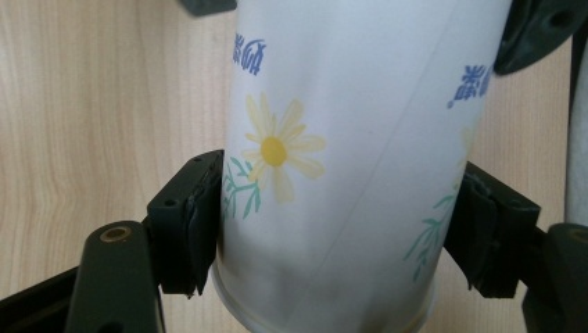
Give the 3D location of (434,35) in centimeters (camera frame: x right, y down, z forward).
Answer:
(2.0, -1.9, 4.3)

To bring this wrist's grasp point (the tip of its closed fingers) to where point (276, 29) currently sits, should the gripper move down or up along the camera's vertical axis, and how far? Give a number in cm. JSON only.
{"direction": "up", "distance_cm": 2.3}

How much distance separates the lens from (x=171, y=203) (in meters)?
0.07

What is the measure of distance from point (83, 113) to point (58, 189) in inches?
1.93

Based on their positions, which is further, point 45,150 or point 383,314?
point 45,150

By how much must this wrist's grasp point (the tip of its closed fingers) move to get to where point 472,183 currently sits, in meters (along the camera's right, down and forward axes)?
(0.033, 0.002, -0.039)

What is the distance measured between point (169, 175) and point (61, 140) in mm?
70

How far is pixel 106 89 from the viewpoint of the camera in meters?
0.18

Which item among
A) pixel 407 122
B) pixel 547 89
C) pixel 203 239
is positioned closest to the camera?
pixel 407 122

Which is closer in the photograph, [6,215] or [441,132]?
[441,132]

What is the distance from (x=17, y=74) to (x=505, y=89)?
29.0 cm

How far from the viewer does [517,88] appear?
0.17 meters

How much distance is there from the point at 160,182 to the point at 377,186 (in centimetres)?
16.1

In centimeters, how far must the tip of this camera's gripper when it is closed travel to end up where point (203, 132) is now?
9.5

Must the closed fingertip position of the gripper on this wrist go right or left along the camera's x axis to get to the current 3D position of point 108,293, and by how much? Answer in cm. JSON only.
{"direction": "left", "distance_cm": 3.8}

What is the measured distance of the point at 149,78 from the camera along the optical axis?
17.8 cm

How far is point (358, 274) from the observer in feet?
0.18

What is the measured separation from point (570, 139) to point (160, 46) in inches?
9.93

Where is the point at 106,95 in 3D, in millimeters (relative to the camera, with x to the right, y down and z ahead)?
(-112, -43, 179)

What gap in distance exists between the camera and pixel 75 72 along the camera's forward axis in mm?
179

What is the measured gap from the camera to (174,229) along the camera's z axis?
0.06 meters

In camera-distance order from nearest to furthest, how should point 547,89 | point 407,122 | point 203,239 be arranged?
point 407,122, point 203,239, point 547,89

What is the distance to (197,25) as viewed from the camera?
0.579 ft

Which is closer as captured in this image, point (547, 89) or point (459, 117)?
point (459, 117)

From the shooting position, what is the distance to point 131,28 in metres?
0.18

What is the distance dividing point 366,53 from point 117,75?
182mm

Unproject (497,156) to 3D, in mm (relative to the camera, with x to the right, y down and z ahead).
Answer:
(120, -6, 176)
